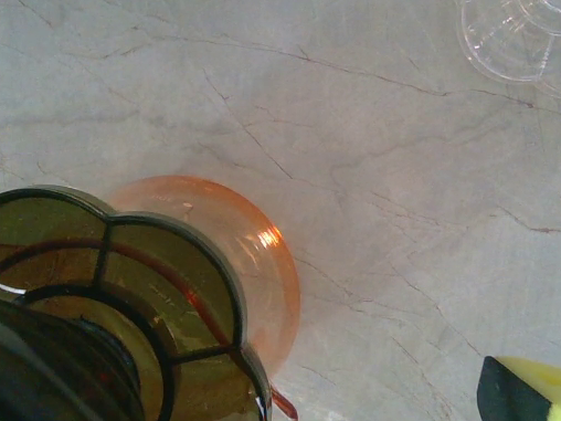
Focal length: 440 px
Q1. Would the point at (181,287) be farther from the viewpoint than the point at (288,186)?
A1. No.

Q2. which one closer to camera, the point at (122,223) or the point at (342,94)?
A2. The point at (122,223).

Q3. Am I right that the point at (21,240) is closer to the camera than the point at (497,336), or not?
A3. Yes.

